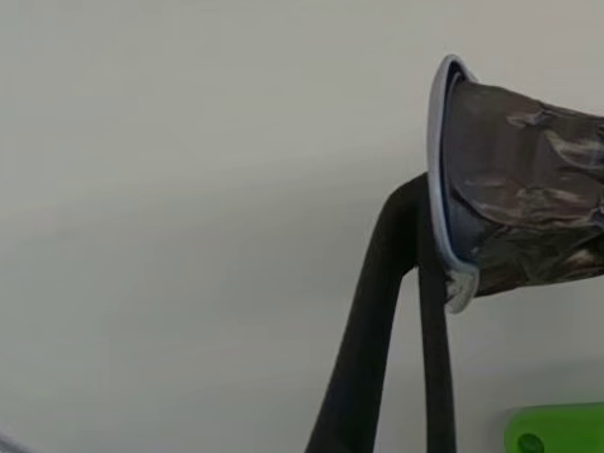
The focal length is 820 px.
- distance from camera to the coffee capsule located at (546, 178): 0.104m
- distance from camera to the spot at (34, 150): 0.209m
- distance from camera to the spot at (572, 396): 0.169m
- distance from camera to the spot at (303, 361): 0.191m
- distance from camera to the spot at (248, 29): 0.186m
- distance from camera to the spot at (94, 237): 0.206m
